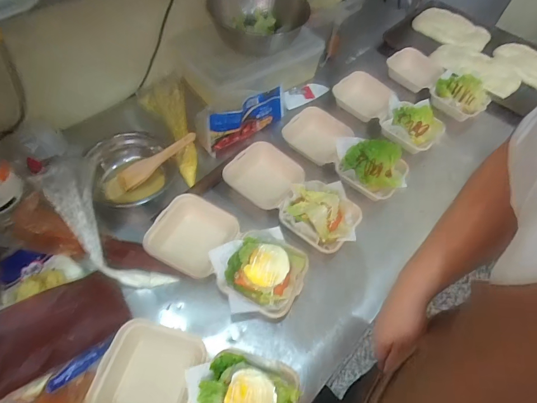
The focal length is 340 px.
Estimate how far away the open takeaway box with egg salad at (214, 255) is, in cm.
65.8
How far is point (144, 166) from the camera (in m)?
0.73
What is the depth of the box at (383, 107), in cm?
93.8
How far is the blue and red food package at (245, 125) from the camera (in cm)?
84.1
